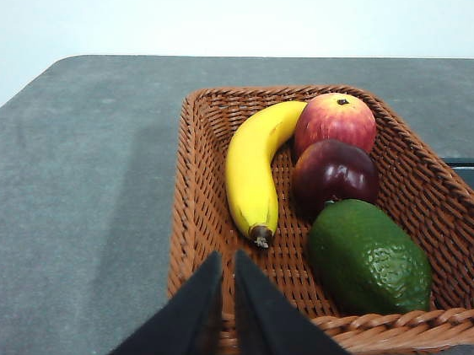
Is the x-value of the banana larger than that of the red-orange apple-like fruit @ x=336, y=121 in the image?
no
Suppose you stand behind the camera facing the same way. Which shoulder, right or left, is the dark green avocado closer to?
right
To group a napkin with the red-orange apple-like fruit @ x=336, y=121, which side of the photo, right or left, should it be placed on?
right
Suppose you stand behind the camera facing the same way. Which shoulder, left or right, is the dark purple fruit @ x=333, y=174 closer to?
right
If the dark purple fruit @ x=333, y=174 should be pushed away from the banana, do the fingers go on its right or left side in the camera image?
left
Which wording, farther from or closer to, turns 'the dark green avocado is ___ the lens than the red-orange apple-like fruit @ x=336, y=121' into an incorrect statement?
farther from
